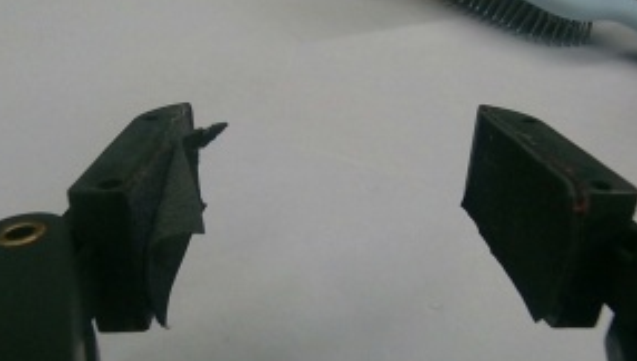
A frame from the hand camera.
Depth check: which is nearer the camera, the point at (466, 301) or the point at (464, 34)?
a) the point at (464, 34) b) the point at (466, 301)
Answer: b)
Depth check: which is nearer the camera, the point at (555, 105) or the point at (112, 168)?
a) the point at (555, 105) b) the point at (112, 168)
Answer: b)
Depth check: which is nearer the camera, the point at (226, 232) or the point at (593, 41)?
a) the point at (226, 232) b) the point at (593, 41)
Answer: a)
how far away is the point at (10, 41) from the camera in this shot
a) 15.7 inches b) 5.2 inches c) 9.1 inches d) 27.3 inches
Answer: c)
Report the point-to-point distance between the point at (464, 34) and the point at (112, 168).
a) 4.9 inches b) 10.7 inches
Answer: b)
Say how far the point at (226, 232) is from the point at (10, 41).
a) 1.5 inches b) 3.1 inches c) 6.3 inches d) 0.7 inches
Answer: c)
